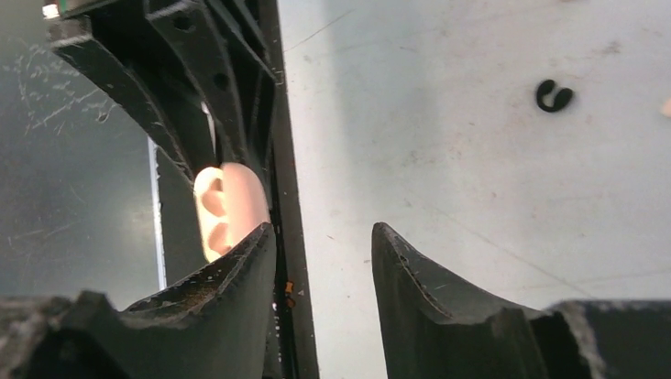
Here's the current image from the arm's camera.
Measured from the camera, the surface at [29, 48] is 467 millimetres away.
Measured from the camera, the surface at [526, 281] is 312 millimetres away.
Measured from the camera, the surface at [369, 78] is 353 millimetres away.
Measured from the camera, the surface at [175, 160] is 202 millimetres away.
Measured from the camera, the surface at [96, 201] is 428 millimetres away.
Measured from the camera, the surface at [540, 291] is 310 millimetres away.
